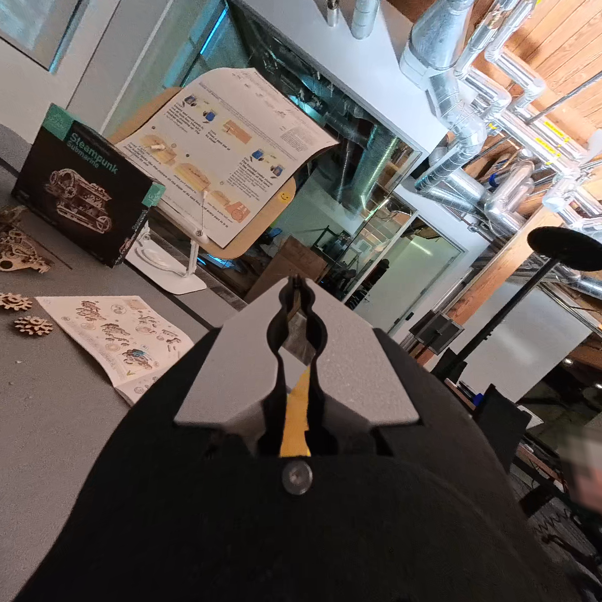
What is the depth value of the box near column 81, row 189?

The camera is 413 mm from the box near column 81, row 189.

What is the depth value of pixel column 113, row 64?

The camera is 2504 mm from pixel column 113, row 64.

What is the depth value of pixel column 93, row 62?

The camera is 2516 mm from pixel column 93, row 62.

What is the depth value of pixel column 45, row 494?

The camera is 176 mm from pixel column 45, row 494.

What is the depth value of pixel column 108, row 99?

The camera is 2565 mm from pixel column 108, row 99.

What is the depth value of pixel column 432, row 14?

The camera is 1886 mm from pixel column 432, row 14.

